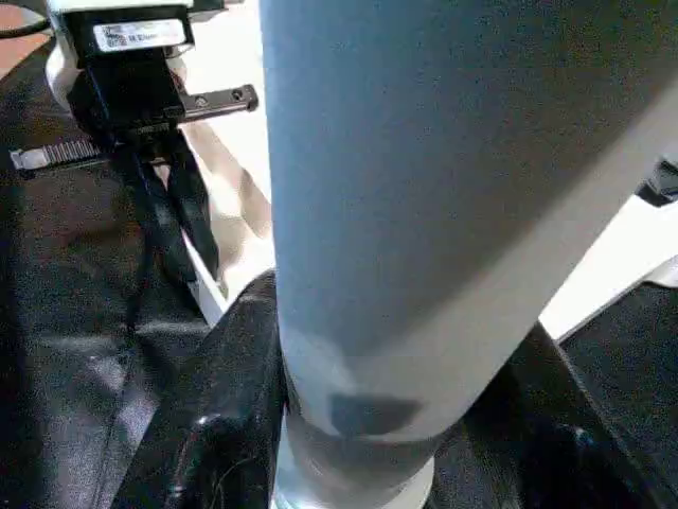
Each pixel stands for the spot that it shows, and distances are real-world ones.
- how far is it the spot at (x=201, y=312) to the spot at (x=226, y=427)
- 16.9 cm.
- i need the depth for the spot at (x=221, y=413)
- 6.3 cm.
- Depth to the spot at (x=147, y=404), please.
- 18.2 cm.
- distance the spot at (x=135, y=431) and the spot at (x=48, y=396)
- 4.2 cm.
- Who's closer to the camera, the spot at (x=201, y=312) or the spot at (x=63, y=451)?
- The spot at (x=63, y=451).
